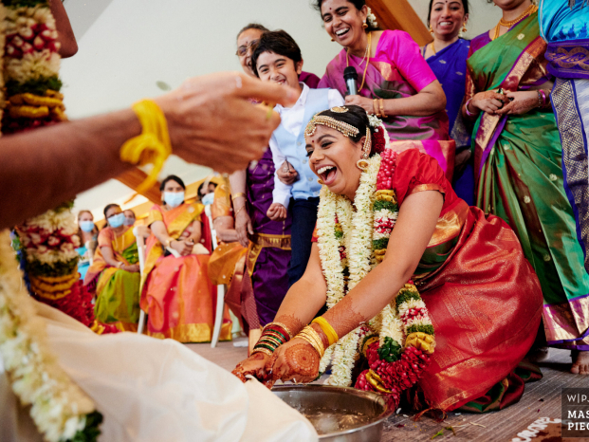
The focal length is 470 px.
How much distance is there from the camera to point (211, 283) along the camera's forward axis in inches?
188

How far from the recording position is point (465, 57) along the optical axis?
308 cm

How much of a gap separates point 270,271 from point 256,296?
0.71 feet

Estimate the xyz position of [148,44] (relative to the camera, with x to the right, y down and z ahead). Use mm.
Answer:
(-1711, -2073, 5551)

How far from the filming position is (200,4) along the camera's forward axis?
17.0 feet

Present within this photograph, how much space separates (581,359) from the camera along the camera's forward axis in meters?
2.30

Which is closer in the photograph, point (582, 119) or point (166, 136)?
point (166, 136)

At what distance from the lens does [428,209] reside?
178cm

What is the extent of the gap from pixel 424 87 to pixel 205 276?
9.97 ft

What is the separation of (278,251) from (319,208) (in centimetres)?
99

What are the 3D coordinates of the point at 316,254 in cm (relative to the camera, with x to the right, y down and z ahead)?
(10, 15, 216)

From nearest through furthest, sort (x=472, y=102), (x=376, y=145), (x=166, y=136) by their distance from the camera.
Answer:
1. (x=166, y=136)
2. (x=376, y=145)
3. (x=472, y=102)

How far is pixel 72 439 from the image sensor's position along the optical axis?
725mm

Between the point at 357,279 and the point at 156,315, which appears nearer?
the point at 357,279

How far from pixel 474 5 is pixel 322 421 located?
210 inches

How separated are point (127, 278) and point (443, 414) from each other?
441cm

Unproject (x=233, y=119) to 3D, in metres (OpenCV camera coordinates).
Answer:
(-0.11, -0.18, 0.85)

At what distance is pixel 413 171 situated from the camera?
6.09ft

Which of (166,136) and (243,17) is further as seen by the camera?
(243,17)

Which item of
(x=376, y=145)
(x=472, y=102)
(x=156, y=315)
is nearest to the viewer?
(x=376, y=145)

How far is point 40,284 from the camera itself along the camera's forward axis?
3.25 feet

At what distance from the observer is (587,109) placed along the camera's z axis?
6.94 feet

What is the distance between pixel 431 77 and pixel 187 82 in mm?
2113
